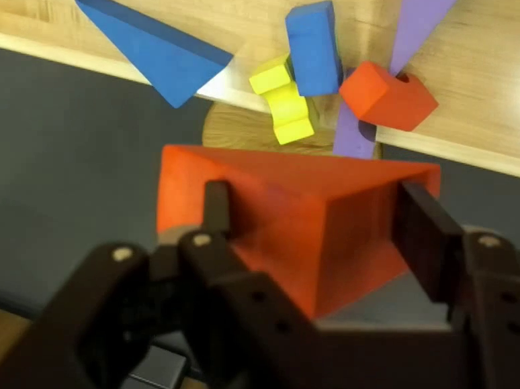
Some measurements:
- width across the orange block seen at (390, 101) (cm): 4.2
